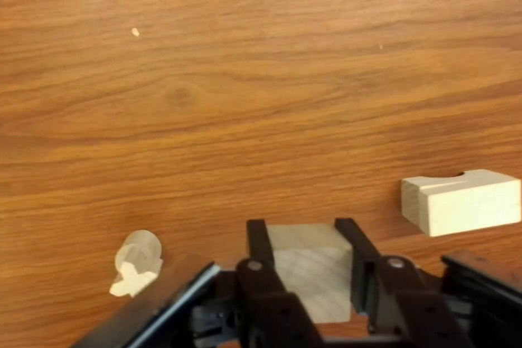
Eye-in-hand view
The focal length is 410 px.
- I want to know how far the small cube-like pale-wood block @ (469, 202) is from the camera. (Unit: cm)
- It's about 27.0 centimeters away.
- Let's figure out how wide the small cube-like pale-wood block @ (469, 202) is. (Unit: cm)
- roughly 4.0 centimeters
